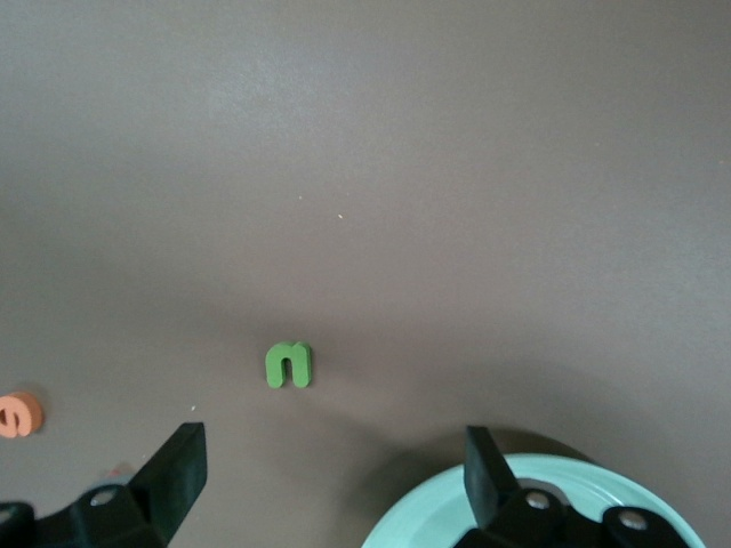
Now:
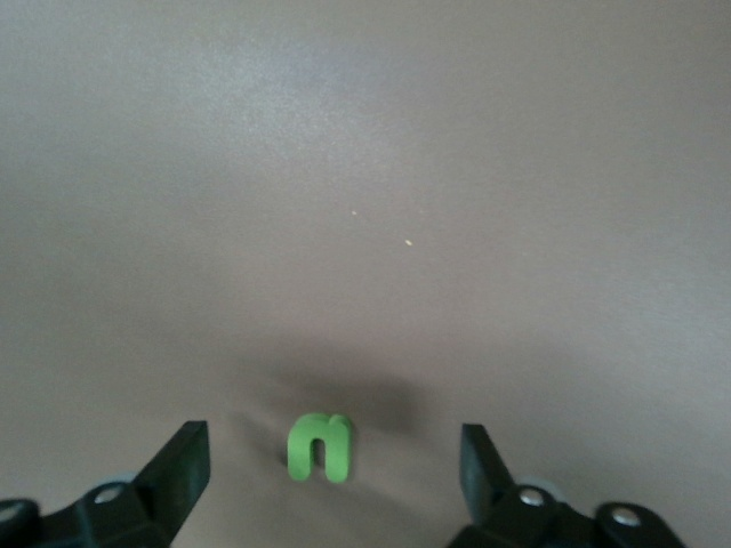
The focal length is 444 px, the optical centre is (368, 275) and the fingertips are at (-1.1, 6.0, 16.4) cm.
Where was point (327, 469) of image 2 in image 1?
[294, 379]
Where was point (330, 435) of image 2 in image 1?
[295, 355]
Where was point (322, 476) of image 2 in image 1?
[291, 383]
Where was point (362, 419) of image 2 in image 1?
[319, 344]
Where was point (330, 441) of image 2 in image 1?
[295, 359]
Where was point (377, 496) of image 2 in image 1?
[331, 396]
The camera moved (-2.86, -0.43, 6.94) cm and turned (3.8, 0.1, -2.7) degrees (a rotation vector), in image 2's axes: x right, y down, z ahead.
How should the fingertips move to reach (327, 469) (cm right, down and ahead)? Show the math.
Match in image 1: (294, 379)
Lens distortion: small
Corrected for the turn = (294, 379) rotated by (-3.8, -0.1, 2.7) degrees = (286, 407)
Shift in y = 407 - 469 = -62 px
Pixels from centre = 407 - 275 = 132 px
Depth = (focal length × move down - pixels from centre × move ahead) / shift = (444 × (-0.43) - 132 × 6.94) / (-62) = (-190.92 - 916.08) / (-62) = -1107 / (-62) = 17.9 cm
Right of the camera = (x - centre x) × depth / focal length = (327 - 368) × 17.9 / 444 = -1.7 cm
Down from the camera = (y - centre y) × depth / focal length = (469 - 275) × 17.9 / 444 = 7.8 cm
Offset = (right, down, depth) - fingertips = (-1.7, 7.8, 17.9) - (-1.1, 6.0, 16.4) = (-0.6, 1.8, 1.5) cm
Between the fingers? no
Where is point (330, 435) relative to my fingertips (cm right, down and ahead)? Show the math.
Match in image 1: (295, 355)
Lens distortion: small
Corrected for the turn = (295, 355) rotated by (-3.8, -0.1, 2.7) degrees = (289, 382)
Shift in y = 382 - 435 = -53 px
Pixels from centre = 382 - 275 = 107 px
Depth = (focal length × move down - pixels from centre × move ahead) / shift = (444 × (-0.43) - 107 × 6.94) / (-53) = (-190.92 - 742.58) / (-53) = -933.5 / (-53) = 17.6 cm
Right of the camera = (x - centre x) × depth / focal length = (330 - 368) × 17.6 / 444 = -1.5 cm
Down from the camera = (y - centre y) × depth / focal length = (435 - 275) × 17.6 / 444 = 6.3 cm
Offset = (right, down, depth) - fingertips = (-1.5, 6.3, 17.6) - (-1.1, 6.0, 16.4) = (-0.4, 0.3, 1.2) cm
Between the fingers? maybe
